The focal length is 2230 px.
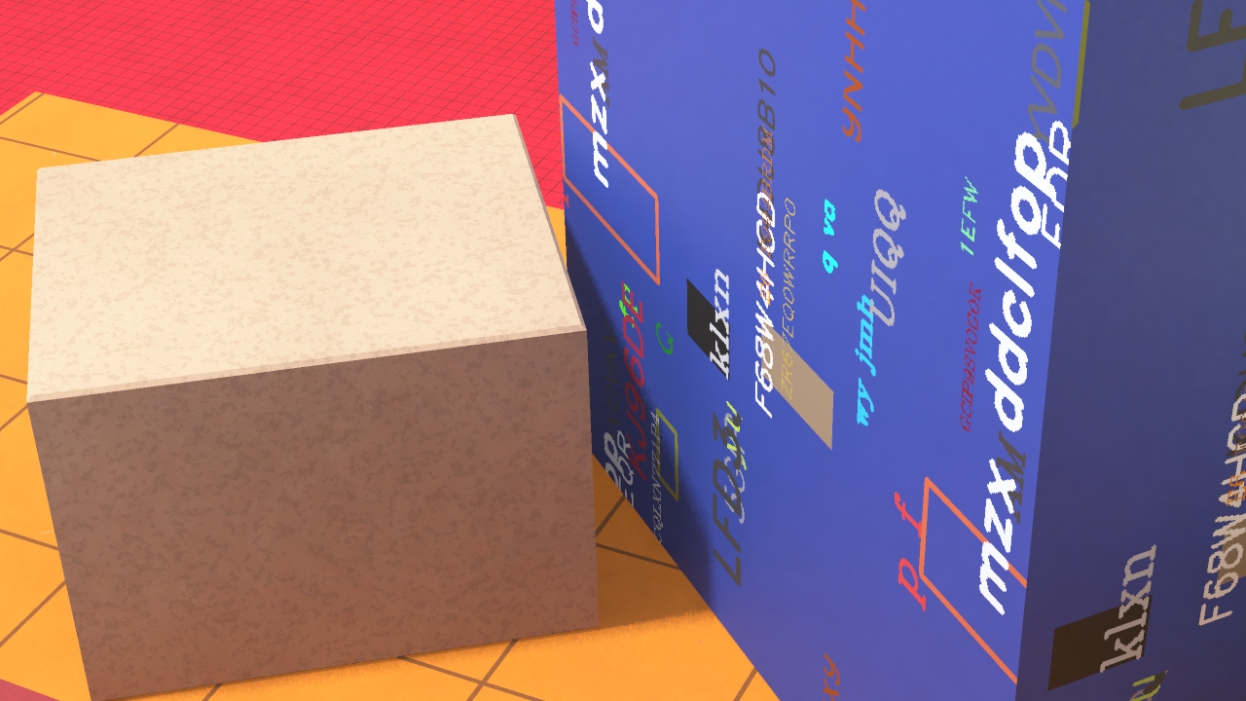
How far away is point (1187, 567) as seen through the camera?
314mm

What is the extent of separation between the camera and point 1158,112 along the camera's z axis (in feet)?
0.875

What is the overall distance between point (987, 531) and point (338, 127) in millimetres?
1939

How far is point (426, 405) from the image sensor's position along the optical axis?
0.380m

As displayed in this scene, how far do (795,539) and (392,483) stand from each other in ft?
0.233

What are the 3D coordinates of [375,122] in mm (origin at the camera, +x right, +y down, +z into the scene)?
(-245, -226, 2208)

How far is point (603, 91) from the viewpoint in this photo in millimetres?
400

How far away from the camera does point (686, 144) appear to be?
0.371 meters

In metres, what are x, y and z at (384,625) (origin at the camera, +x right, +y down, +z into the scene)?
(-0.043, 0.050, 0.405)

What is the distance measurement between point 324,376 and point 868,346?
9.7 centimetres

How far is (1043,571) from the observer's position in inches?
11.86

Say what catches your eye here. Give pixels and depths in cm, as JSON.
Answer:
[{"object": "box", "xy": [310, 404], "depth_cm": 37.5}]

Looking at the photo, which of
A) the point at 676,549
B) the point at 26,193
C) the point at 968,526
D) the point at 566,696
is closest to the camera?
the point at 968,526

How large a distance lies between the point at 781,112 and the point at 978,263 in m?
0.055

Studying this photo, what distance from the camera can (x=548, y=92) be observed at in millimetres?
2250

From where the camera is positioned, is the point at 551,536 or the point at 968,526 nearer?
the point at 968,526

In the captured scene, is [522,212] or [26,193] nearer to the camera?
[522,212]

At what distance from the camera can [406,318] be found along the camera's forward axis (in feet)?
1.248
